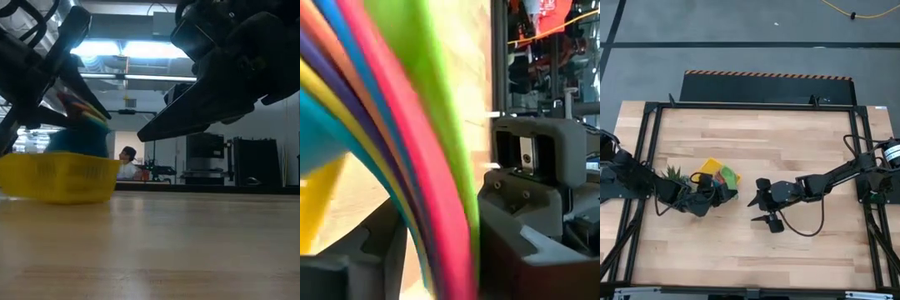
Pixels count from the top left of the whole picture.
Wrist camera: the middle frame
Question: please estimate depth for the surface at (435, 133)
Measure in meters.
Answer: 0.073

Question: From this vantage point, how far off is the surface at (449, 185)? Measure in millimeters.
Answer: 74

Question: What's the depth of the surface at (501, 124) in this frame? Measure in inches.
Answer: 8.0

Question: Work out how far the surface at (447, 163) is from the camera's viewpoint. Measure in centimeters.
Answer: 7.4

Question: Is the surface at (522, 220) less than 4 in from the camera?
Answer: No.

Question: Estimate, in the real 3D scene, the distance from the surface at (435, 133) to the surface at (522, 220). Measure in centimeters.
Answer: 11.6

